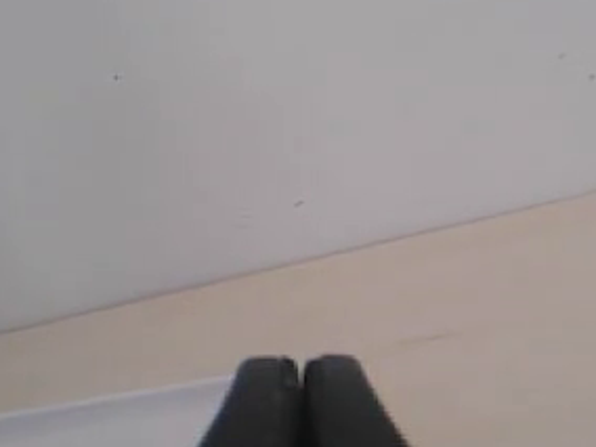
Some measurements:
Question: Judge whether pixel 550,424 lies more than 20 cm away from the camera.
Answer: Yes.

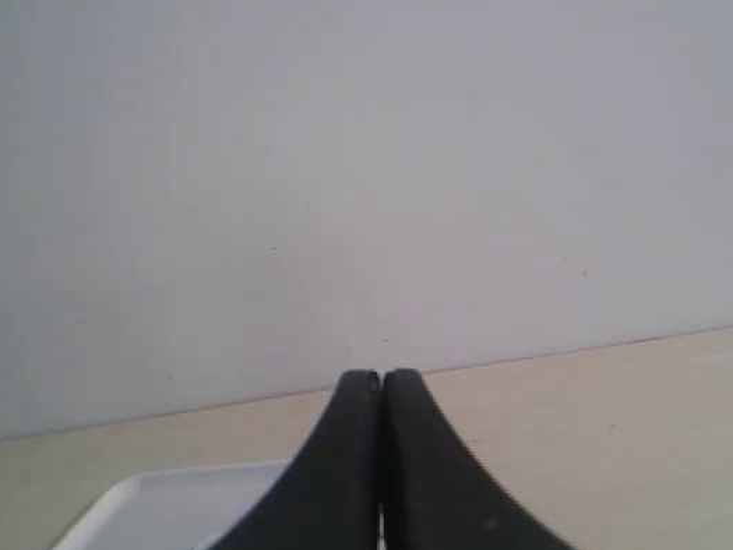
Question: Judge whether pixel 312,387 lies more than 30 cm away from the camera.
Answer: Yes.

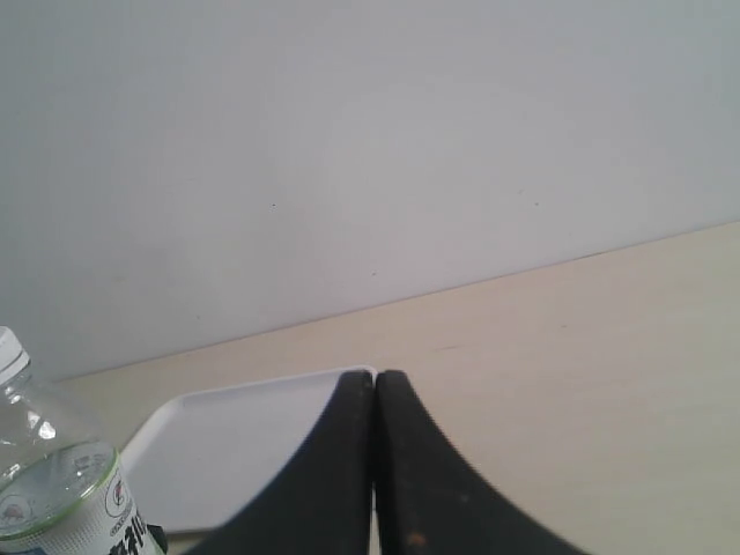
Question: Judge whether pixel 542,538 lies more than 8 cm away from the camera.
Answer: No.

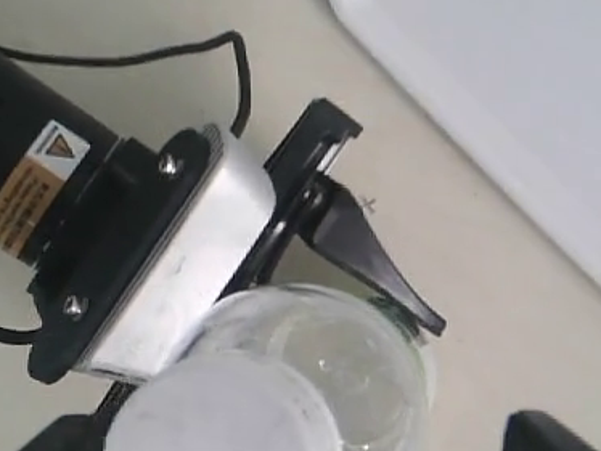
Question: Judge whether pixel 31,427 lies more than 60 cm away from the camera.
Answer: No.

